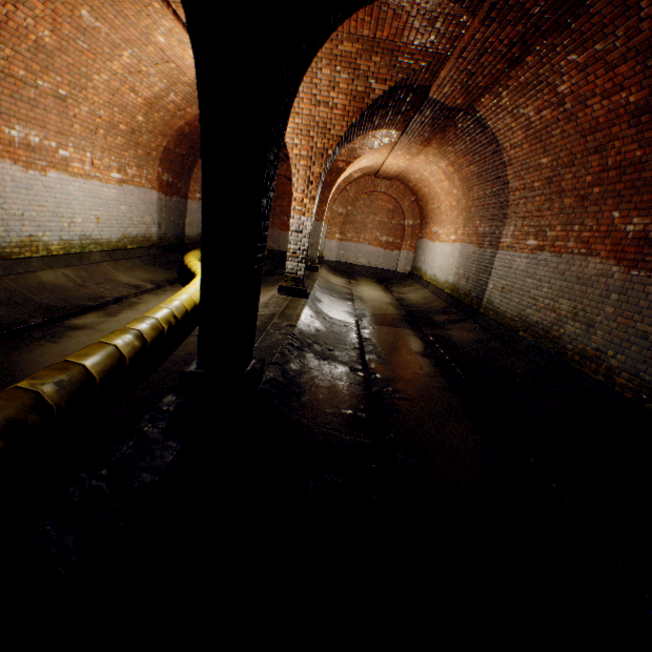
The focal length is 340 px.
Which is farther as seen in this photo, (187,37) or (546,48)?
(187,37)

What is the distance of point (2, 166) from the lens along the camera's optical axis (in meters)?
5.62

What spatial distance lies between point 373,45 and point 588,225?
4.31 m

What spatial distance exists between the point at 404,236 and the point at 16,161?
14.5 m

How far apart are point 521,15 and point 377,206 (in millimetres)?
13322

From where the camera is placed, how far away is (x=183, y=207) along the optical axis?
1215 centimetres

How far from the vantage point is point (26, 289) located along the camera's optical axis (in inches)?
230

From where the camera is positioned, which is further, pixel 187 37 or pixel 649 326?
pixel 187 37

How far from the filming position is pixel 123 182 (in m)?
8.67

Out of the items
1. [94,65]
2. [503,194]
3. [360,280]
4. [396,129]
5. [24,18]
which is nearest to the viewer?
[24,18]

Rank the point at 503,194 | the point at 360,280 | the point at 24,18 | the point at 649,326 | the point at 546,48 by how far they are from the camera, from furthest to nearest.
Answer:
the point at 360,280
the point at 503,194
the point at 24,18
the point at 546,48
the point at 649,326

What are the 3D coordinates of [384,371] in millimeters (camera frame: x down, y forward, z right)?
(771, 5635, 986)

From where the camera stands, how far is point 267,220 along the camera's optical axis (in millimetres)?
3013

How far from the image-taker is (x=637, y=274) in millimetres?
4325

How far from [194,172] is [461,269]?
9898mm

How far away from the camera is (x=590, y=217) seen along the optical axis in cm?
525

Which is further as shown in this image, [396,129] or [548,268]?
[396,129]

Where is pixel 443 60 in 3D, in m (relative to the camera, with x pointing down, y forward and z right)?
(-4.05, 5.16, 1.80)

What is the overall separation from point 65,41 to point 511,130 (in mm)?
7899

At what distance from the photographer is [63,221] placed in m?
7.04

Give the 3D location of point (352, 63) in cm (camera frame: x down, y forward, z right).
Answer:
(-422, 546, 44)

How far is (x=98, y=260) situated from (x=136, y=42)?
4510 mm

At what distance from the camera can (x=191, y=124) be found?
1002 centimetres
